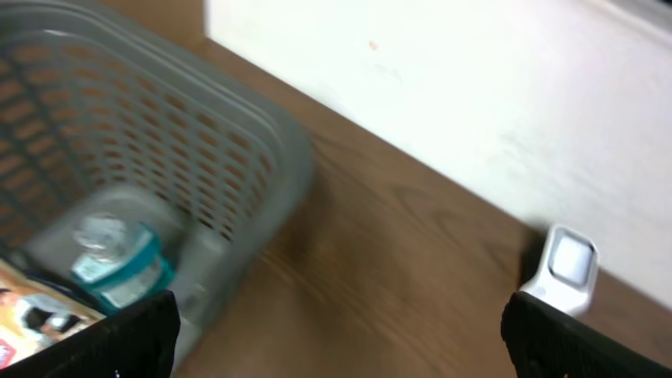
Q1. gripper pushed 12 centimetres where it points... still short of the grey basket at pixel (x=124, y=114)?
a. Yes b. No
A1. a

Q2. hmm, the grey basket at pixel (x=124, y=114)... left of my hand or right?
a. right b. left
A2. b

